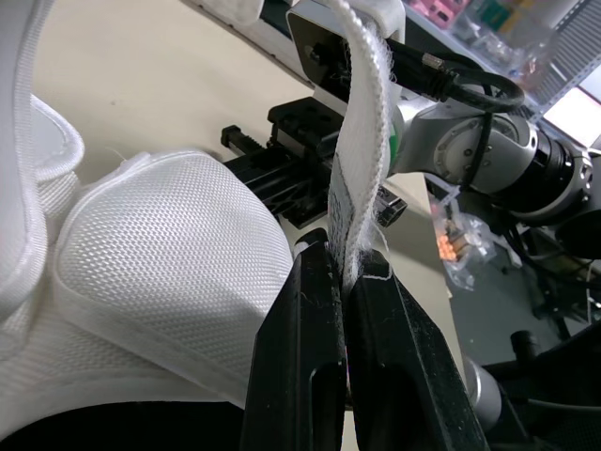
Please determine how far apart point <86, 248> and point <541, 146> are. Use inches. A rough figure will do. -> About 11 in.
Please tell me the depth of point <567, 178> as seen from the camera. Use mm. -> It's about 258 mm away.
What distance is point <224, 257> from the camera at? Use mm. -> 113 mm or so.
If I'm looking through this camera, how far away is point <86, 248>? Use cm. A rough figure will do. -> It's roughly 9 cm from the lens.
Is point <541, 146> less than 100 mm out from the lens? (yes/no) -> No.
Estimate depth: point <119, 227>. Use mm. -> Around 100 mm.
